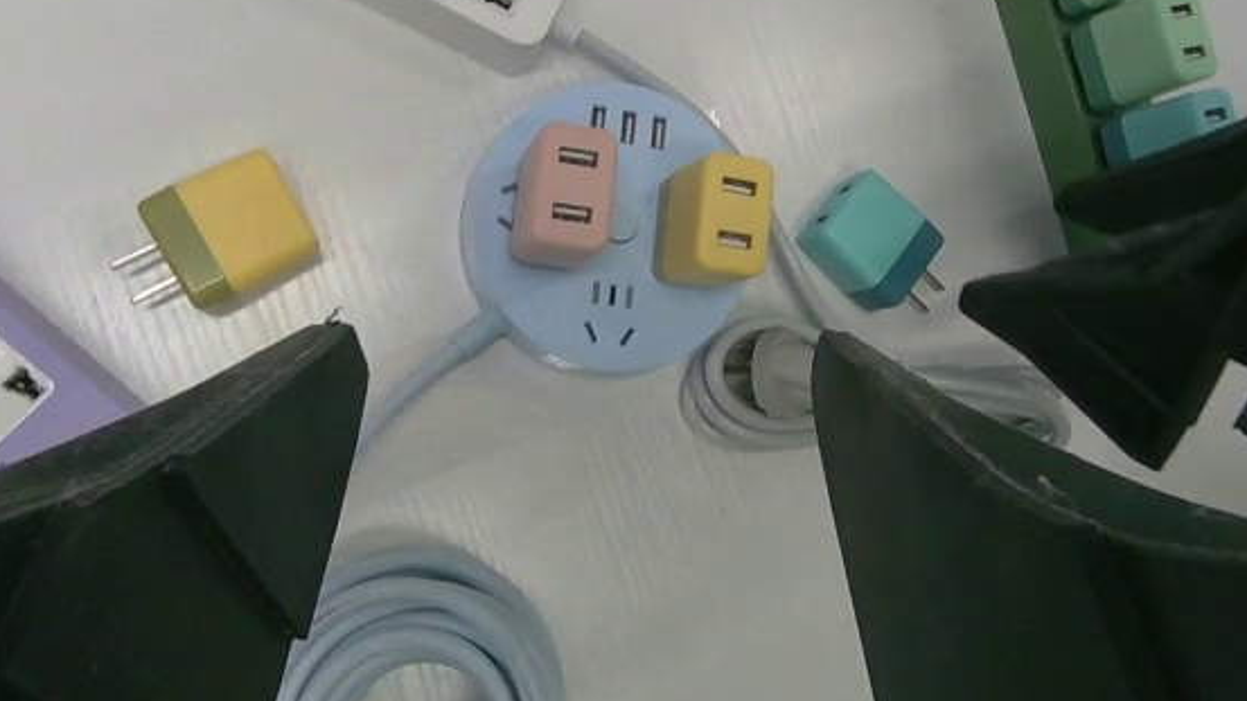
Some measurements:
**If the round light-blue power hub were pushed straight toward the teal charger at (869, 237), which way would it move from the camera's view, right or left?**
Right

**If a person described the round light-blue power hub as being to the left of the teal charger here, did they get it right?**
Yes

